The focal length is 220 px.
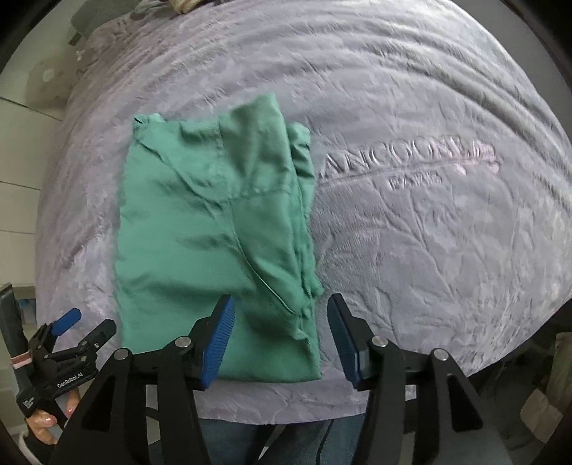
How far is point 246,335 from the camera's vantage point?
15.3 centimetres

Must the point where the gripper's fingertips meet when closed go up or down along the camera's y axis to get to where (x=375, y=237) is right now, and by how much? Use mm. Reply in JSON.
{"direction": "up", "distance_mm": 40}

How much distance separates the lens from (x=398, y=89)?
0.174 meters

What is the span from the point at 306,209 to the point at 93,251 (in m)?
0.340

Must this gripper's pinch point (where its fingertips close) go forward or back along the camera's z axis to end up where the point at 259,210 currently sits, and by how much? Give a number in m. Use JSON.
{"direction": "forward", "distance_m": 0.030}

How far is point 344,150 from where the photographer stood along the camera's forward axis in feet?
0.626

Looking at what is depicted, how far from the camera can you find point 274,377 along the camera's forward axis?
0.472ft

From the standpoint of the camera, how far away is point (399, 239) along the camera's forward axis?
162 millimetres

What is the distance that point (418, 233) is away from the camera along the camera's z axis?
157mm

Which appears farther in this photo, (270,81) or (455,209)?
(270,81)

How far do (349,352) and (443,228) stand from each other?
0.482ft

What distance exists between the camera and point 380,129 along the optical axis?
17.8 cm

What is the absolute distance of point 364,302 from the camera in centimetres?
16.0

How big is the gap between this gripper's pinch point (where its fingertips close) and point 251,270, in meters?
0.036

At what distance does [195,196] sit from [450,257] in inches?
8.86

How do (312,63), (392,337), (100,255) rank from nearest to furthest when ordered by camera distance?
(392,337) < (312,63) < (100,255)

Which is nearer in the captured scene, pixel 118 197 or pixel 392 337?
pixel 392 337

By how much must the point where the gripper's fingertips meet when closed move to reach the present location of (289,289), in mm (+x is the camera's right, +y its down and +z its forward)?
(4, -6, 13)

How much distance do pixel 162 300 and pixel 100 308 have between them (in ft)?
0.617

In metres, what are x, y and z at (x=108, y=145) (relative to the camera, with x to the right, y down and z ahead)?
(-0.331, -0.185, 0.288)

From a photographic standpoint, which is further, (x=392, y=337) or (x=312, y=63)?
(x=312, y=63)

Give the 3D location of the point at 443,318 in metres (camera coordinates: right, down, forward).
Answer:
(0.134, 0.063, 0.137)

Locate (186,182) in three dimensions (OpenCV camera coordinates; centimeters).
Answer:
(-8.7, -5.4, 18.2)

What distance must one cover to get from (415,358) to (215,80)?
1.169ft

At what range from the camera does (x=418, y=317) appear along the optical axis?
0.145 m

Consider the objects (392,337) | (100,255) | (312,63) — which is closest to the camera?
(392,337)
